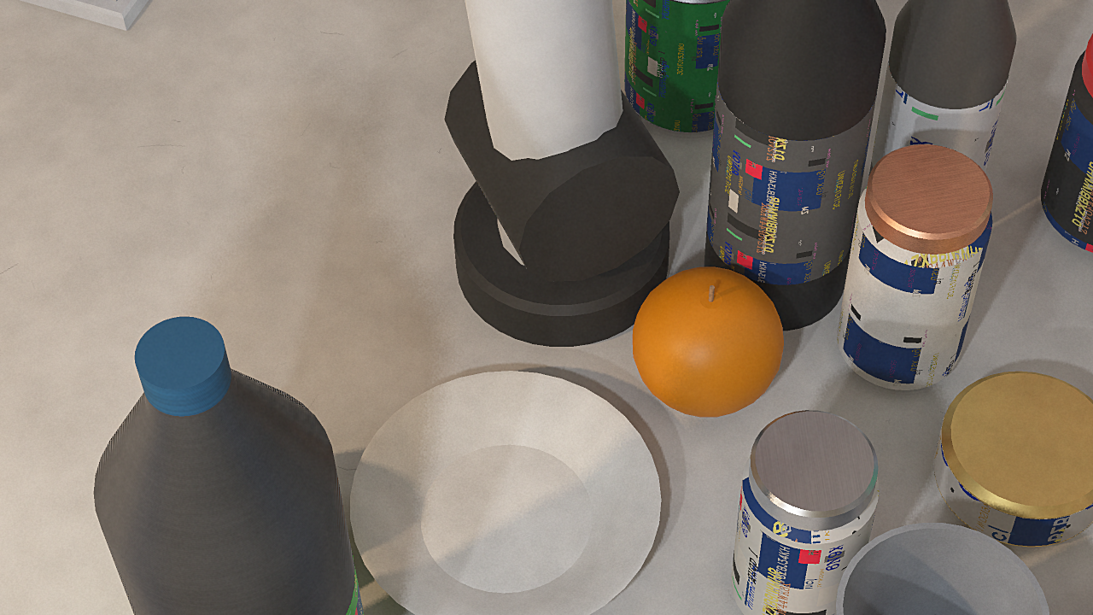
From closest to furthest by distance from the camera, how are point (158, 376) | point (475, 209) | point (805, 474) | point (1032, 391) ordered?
point (158, 376) < point (805, 474) < point (1032, 391) < point (475, 209)

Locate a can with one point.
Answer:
(1019, 459)

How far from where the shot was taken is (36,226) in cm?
110.6

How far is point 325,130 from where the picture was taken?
1.145 metres

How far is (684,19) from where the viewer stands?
41.83 inches

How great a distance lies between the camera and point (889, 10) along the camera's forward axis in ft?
3.921

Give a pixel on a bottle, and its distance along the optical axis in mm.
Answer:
[221, 490], 691 mm

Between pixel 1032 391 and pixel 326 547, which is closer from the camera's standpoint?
pixel 326 547

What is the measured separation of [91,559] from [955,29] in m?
0.490

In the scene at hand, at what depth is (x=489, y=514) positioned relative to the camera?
98.6cm

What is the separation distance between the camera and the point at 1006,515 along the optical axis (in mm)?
952

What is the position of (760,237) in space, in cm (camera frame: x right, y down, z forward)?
(10.6, -3.5, 99.6)

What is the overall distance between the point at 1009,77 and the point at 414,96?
34.5cm

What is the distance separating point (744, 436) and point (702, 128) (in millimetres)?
203

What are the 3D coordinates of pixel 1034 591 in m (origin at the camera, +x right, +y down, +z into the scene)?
(0.210, 0.122, 0.864)

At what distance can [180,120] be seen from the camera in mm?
1152

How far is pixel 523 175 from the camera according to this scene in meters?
0.966

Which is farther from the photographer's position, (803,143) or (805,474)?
(803,143)

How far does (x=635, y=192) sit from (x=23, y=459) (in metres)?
0.337
